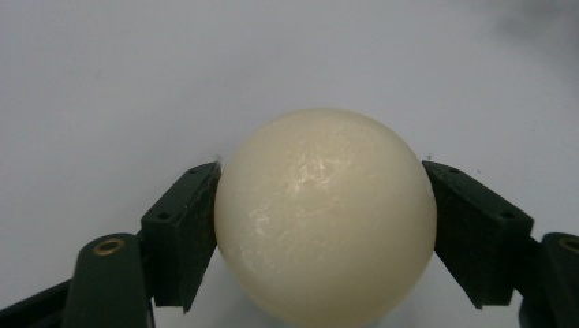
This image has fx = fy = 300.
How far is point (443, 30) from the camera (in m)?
0.195
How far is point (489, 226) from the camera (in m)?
0.068
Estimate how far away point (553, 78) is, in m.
0.180
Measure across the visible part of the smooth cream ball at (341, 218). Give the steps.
Real span ≈ 5.9 cm
Endpoints: (216, 218), (434, 218)
Span in pixels = 434 - 216 = 218 px
